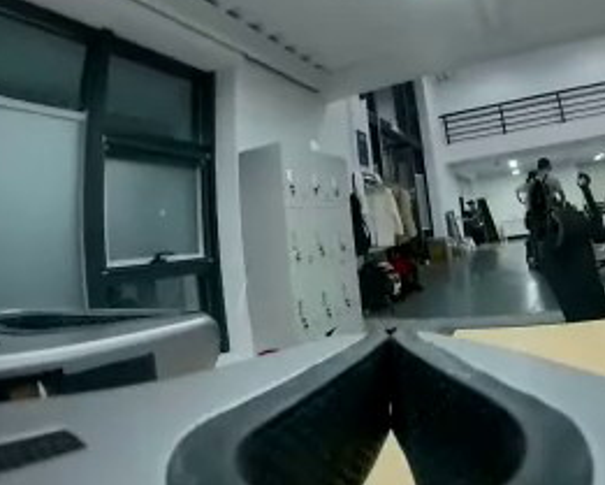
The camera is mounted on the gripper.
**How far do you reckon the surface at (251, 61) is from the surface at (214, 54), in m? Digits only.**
0.361

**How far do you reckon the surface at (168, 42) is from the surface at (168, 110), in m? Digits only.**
0.523

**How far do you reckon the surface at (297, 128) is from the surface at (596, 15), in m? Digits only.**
2.819

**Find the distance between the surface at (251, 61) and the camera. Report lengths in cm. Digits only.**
261.5

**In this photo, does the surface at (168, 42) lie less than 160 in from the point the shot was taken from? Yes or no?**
yes

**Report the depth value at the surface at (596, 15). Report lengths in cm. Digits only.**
176.1

